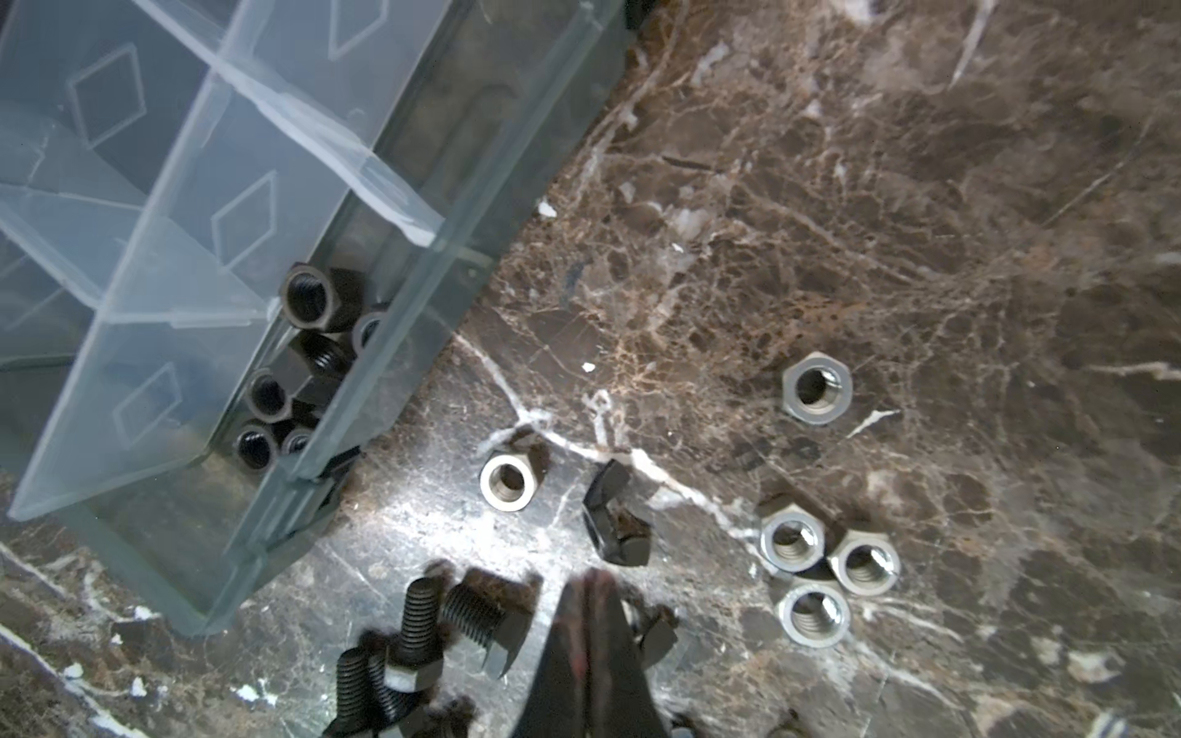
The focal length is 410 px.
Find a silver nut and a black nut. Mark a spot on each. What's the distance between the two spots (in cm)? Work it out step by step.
Silver nut: at (818, 380), depth ≈ 14.6 cm
Black nut: at (322, 298), depth ≈ 16.1 cm
Offset in the image plane ≈ 18.7 cm
Depth offset = 16.1 - 14.6 = 1.5 cm
Total distance = √(offset in the image plane² + depth offset²) = √(18.7² + 1.5²) = 18.8 cm
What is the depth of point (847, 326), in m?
0.144
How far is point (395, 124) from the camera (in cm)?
15.5
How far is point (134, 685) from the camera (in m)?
0.207
